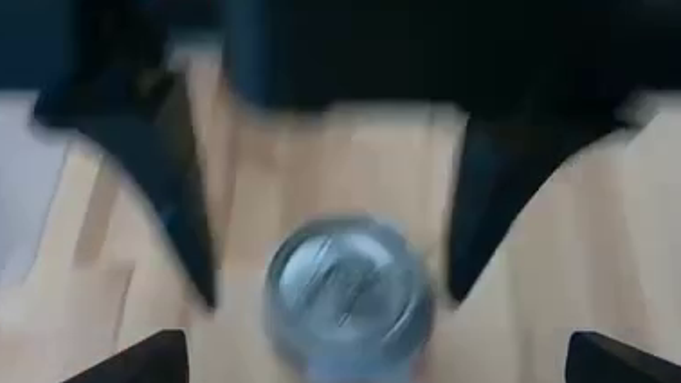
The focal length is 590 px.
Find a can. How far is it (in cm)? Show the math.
Position in the image: (350, 304)
Endpoints: (263, 304), (429, 340)
Apparent size = sqrt((429 - 263)^2 + (340 - 304)^2) = 170 px
True size ≈ 5.8 cm
Distance = focal length * true size / apparent size = 590 * 5.8 / 170 = 20.1 cm
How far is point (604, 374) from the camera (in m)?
0.095
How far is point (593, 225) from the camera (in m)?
0.338
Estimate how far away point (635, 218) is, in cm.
33.7
